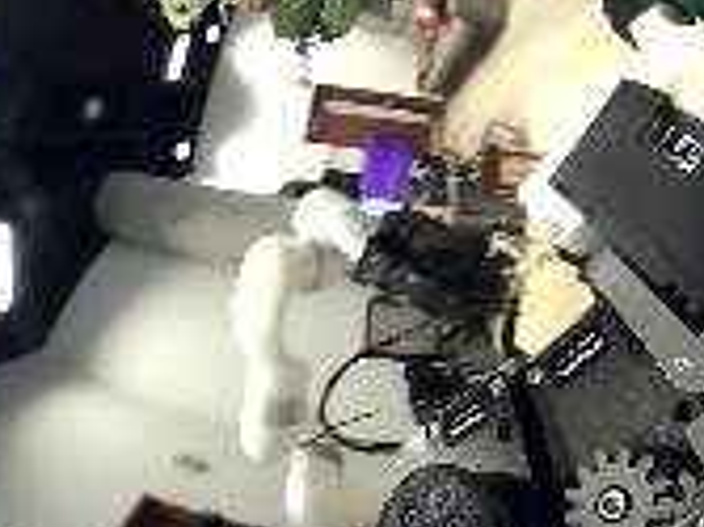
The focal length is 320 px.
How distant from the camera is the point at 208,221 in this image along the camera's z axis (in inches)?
118.01

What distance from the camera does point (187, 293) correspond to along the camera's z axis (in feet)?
9.05

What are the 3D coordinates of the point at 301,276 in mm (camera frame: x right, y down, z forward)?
(-64, 17, 416)

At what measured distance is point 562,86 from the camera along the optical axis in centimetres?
64.0

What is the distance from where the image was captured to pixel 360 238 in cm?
39.4

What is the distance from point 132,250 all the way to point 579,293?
11.808 feet

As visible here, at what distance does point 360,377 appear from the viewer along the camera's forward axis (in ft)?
7.45

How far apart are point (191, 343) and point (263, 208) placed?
1317 mm

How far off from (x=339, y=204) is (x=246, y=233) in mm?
2765

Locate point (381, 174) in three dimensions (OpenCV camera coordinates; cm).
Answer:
(19.5, -59.8, 212.9)

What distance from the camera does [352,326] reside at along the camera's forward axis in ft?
8.50

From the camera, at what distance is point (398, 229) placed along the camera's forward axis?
0.37m

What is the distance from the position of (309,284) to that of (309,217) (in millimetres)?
88

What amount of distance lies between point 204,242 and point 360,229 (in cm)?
302.0

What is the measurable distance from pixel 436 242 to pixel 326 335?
7.397 ft

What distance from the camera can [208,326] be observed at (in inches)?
100.91

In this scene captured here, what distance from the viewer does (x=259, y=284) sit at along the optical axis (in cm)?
40.8

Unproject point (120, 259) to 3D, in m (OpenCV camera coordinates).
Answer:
(-2.290, 0.082, 2.874)
